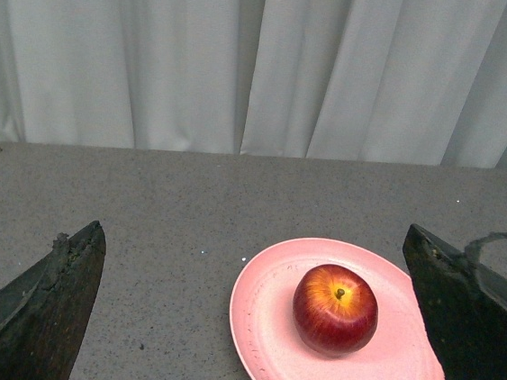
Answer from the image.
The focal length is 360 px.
Query: Based on this wrist cam shot, is the plate at column 271, row 348 left of where the TCP is now? Return a boolean.
Result: false
Query: How far should the end effector advance along its axis to be level with the plate at column 271, row 348?
Result: 14.3 cm in the pointing direction.
Query: Up or down in my own frame, to aim at the plate at column 271, row 348?
Result: In the picture, down.
